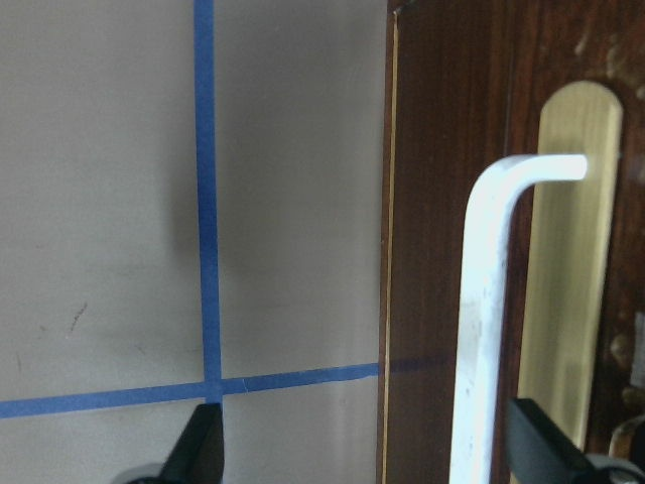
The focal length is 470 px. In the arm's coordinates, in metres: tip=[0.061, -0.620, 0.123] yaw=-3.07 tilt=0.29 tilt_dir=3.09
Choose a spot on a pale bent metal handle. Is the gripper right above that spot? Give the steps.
Pale bent metal handle: at (479, 334)
Where the gripper would land: (284, 307)
Error right in the image: about 0.029 m
Error up in the image: about 0.033 m, ignoring height (the point only appears below the landing spot because of the viewpoint)
Image right, in the arm's axes = (cos(yaw), sin(yaw)) = (cos(-3.07), sin(-3.07)) = (-0.997, -0.072)
Image up, in the arm's axes = (-sin(yaw), cos(yaw)) = (0.072, -0.997)
Move = error right * image right + error up * image up = 0.029 * (-0.997, -0.072) + 0.033 * (0.072, -0.997) = (-0.027, -0.035) m
Target = tip + move = (0.061, -0.620) + (-0.027, -0.035) = (0.034, -0.655) m
Length of the move = sqrt((-0.027)^2 + (-0.035)^2) = 0.044 m
Lined up (within 0.02 m)? 0.044 >= 0.02, so no
